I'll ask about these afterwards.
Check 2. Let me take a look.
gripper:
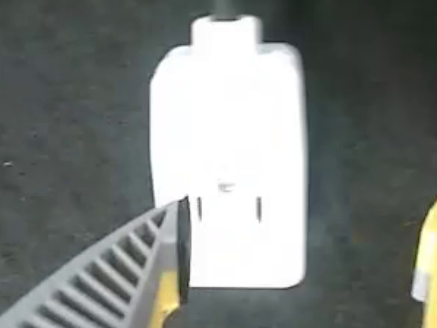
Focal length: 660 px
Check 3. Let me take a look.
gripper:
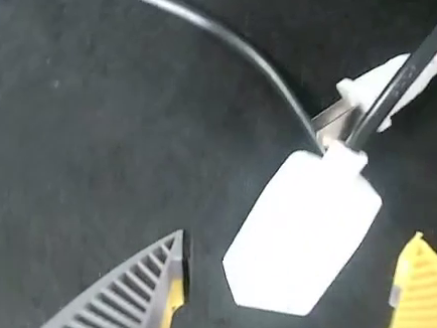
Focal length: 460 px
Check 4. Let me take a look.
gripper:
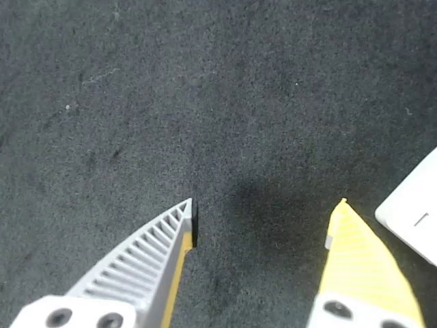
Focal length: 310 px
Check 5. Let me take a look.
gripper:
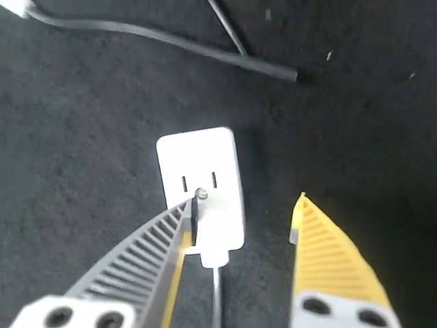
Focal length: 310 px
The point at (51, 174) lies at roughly 0.15 meters from the camera.
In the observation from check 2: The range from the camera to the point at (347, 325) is 0.16 meters.
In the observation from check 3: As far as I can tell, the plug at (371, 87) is 0.14 meters from the camera.
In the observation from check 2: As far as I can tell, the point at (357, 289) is 0.16 meters from the camera.
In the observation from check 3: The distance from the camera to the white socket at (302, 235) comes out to 0.13 meters.
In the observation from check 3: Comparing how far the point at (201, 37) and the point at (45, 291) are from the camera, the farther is the point at (45, 291).
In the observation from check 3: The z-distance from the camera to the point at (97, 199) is 0.16 meters.
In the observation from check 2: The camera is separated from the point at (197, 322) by 0.17 meters.
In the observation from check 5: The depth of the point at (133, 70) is 0.14 meters.
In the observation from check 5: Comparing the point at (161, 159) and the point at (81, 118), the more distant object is the point at (81, 118).
